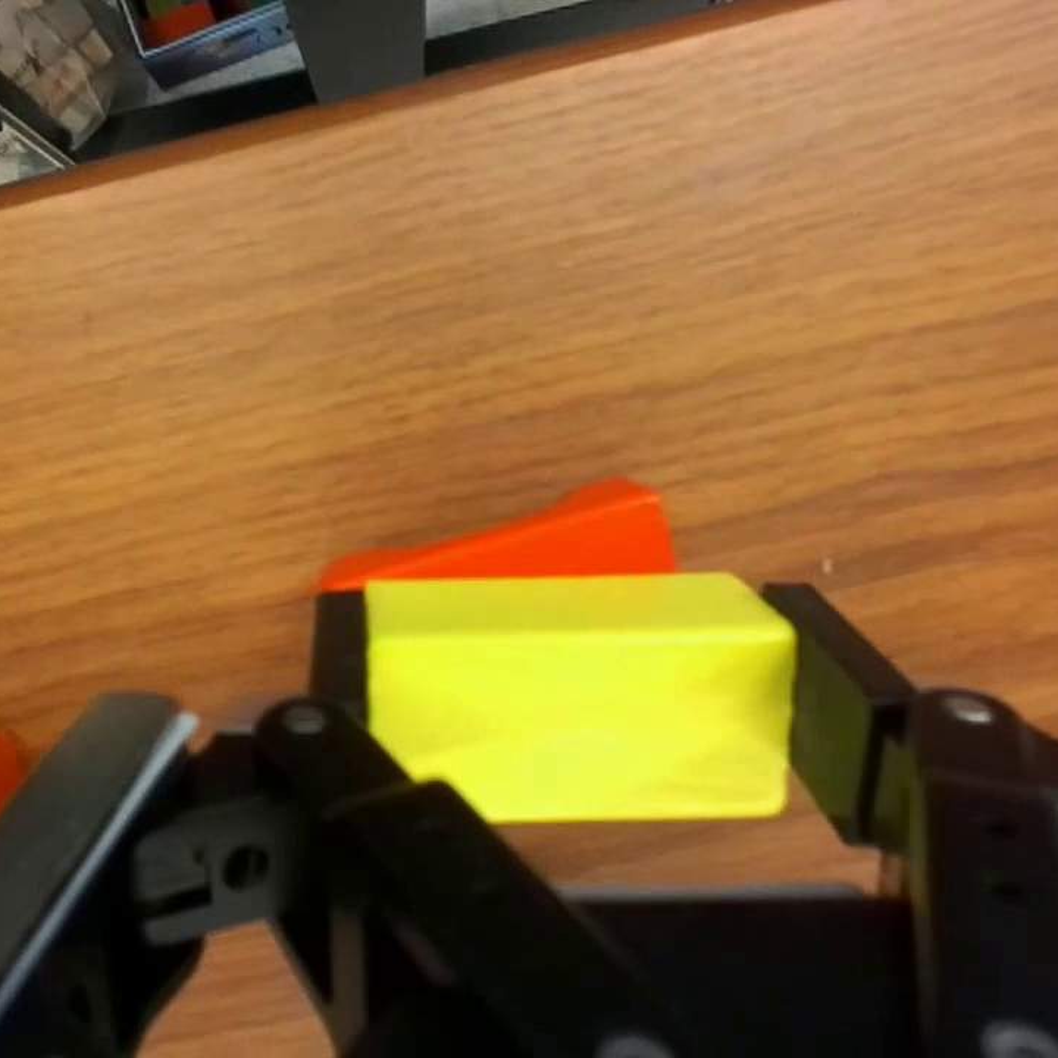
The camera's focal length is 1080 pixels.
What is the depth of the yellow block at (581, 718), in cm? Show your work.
Physical size ~ 3.6 cm
Edge pixels: (579, 577), (583, 818)
Size in pixels = sqrt((583 - 579)**2 + (818 - 577)**2) = 241 px
Distance from the camera = focal length * physical size / size in pixels = 1080 * 3.6 / 241 = 16.1 cm
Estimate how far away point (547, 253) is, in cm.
20.0
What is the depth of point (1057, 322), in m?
0.198
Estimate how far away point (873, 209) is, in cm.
19.7
